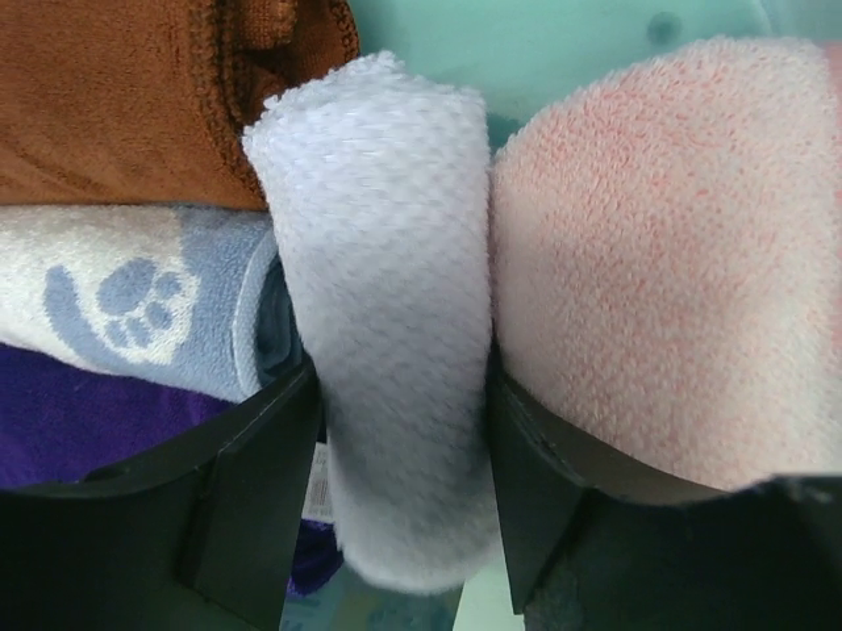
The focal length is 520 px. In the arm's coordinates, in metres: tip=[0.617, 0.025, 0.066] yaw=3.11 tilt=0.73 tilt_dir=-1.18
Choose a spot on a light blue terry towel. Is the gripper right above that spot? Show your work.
Light blue terry towel: pixel (162, 295)
Going straight down, the gripper lands at: (400, 380)
Error right in the image ≈ -0.067 m
Error up in the image ≈ 0.024 m
Image right, in the arm's axes = (cos(yaw), sin(yaw)) = (cos(3.11), sin(3.11)) = (-1.000, 0.032)
Image up, in the arm's axes = (-sin(yaw), cos(yaw)) = (-0.032, -1.000)
Move = error right * image right + error up * image up = -0.067 * (-1.000, 0.032) + 0.024 * (-0.032, -1.000) = (0.066, -0.026) m
Target = tip + move = (0.617, 0.025) + (0.066, -0.026) = (0.683, -0.001) m
Length of the move = sqrt(0.066^2 + (-0.026)^2) = 0.071 m
Lined up (within 0.02 m)? 0.071 >= 0.02, so no
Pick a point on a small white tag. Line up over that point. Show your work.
Small white tag: pixel (317, 505)
Going straight down, the gripper lands at: (400, 380)
Error right in the image ≈ -0.022 m
Error up in the image ≈ -0.039 m
Image right, in the arm's axes = (cos(yaw), sin(yaw)) = (cos(3.11), sin(3.11)) = (-1.000, 0.032)
Image up, in the arm's axes = (-sin(yaw), cos(yaw)) = (-0.032, -1.000)
Move = error right * image right + error up * image up = -0.022 * (-1.000, 0.032) + (-0.039) * (-0.032, -1.000) = (0.023, 0.038) m
Target = tip + move = (0.617, 0.025) + (0.023, 0.038) = (0.640, 0.063) m
Length of the move = sqrt(0.023^2 + 0.038^2) = 0.044 m
Lined up already (within 0.02 m)? 0.044 >= 0.02, so no
